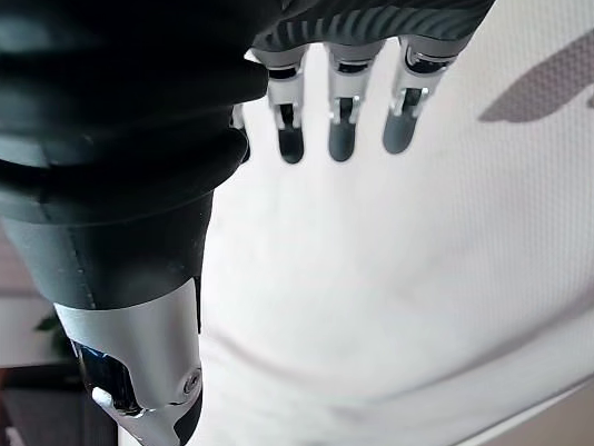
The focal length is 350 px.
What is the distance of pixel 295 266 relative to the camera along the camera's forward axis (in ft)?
0.958

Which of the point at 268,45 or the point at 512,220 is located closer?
the point at 268,45

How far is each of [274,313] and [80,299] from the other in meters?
0.273

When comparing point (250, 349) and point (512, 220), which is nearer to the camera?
point (512, 220)

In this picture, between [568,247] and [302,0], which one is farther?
[568,247]

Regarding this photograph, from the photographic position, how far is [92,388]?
0.066 m

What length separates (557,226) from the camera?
197 mm

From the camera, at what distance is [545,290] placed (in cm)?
21.2

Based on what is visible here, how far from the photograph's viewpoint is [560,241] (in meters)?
0.199

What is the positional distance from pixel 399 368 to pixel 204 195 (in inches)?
10.08

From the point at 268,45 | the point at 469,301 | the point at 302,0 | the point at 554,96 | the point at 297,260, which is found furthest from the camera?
the point at 297,260

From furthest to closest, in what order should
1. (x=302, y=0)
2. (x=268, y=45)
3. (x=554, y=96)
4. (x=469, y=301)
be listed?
(x=469, y=301)
(x=554, y=96)
(x=268, y=45)
(x=302, y=0)

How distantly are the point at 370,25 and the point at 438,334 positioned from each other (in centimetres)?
21.0

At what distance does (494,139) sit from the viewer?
0.202m

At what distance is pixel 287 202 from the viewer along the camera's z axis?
296 millimetres

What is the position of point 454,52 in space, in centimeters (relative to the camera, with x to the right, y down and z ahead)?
(5.4, -5.8, 12.5)

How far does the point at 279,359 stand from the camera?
32.0 centimetres

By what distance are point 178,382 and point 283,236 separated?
23.0 cm

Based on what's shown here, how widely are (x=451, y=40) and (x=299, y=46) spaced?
0.157ft

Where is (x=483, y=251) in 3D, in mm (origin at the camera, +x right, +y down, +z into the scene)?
(115, 18, 216)

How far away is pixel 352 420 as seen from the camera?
0.311m

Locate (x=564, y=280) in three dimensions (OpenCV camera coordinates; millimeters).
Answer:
(159, 35, 207)

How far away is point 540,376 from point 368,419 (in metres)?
0.142
